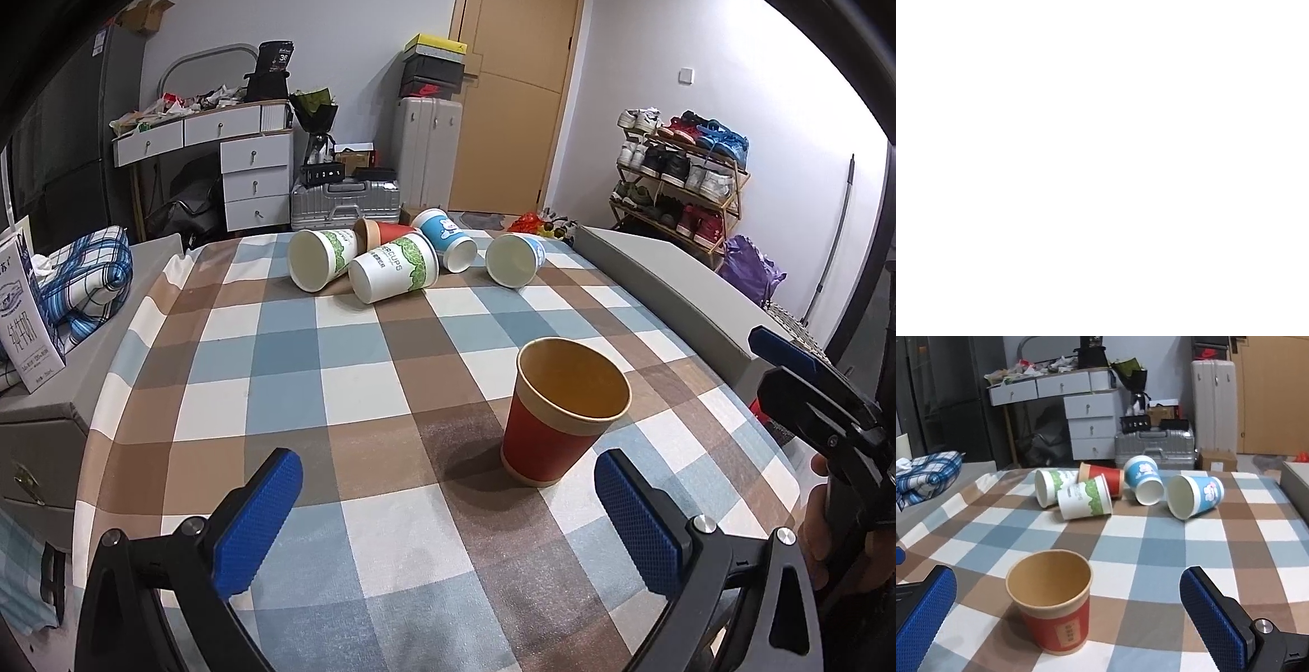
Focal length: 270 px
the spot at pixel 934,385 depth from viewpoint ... 181.5 cm.
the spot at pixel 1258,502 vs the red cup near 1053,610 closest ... The red cup near 1053,610.
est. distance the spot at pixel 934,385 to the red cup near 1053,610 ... 241.5 cm.
